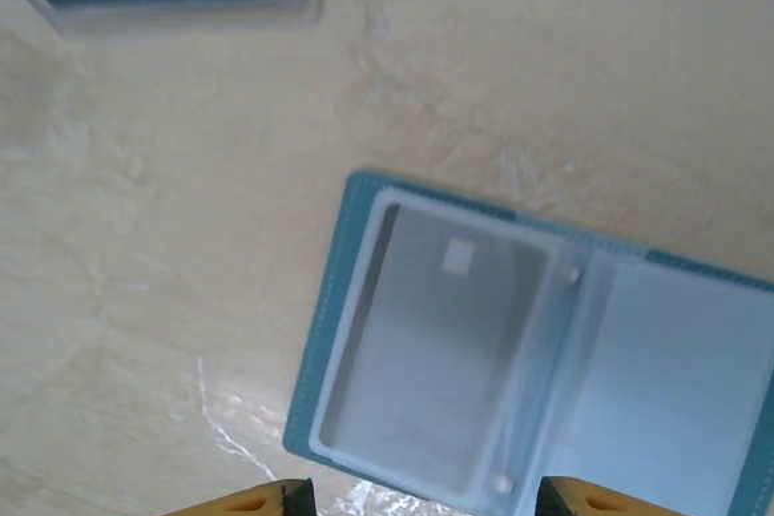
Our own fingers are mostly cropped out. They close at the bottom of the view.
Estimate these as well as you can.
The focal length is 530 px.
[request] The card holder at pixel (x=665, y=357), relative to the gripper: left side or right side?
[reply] Right
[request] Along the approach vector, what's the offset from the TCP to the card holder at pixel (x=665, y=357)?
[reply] Approximately 72 millimeters
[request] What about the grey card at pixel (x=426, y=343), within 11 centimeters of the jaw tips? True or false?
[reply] True
